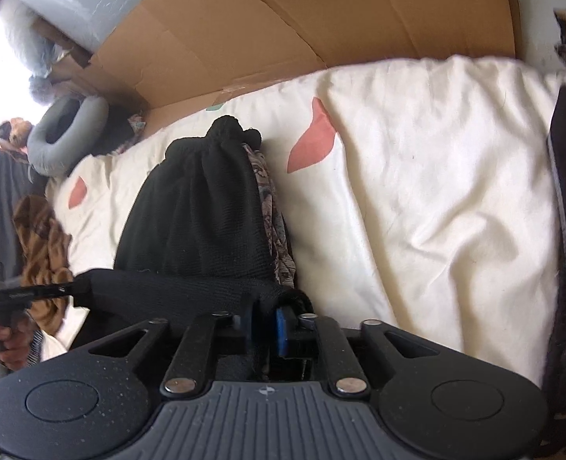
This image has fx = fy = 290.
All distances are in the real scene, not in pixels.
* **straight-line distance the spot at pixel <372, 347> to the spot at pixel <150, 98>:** 708 millimetres
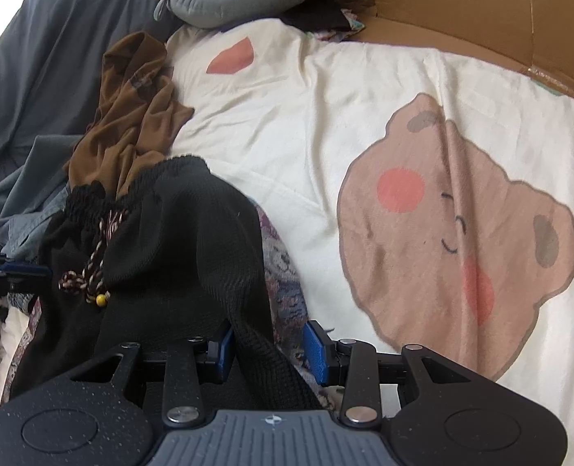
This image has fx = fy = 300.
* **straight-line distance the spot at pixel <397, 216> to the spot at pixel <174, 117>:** 335 millimetres
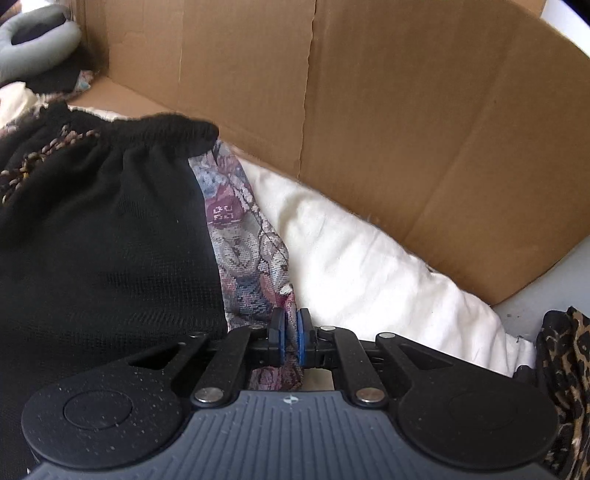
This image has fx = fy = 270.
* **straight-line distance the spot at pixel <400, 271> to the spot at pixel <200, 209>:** 141 millimetres
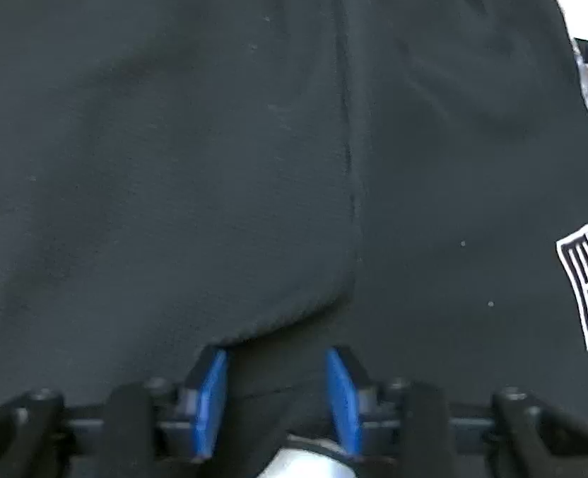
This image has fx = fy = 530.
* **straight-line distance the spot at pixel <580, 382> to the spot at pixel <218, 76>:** 212 millimetres
